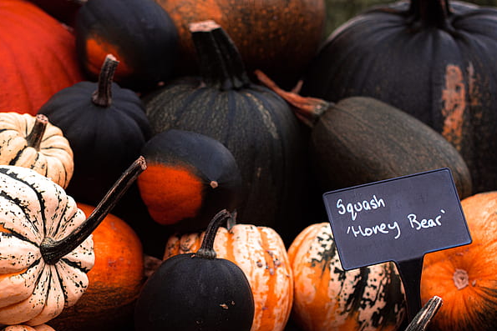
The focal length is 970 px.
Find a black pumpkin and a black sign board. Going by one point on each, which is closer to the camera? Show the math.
Black pumpkin: at (239, 129), depth ≈ 85.4 cm
Black sign board: at (398, 223), depth ≈ 66.4 cm
Comparison: 66.4 < 85.4
Closer to the camera: black sign board
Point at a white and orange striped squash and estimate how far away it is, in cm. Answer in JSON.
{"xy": [259, 275], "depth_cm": 72.6}
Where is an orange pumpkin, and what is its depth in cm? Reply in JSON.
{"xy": [105, 287], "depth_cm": 74.3}
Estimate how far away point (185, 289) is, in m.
0.656
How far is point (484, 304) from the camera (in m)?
0.743
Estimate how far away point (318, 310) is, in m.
0.751
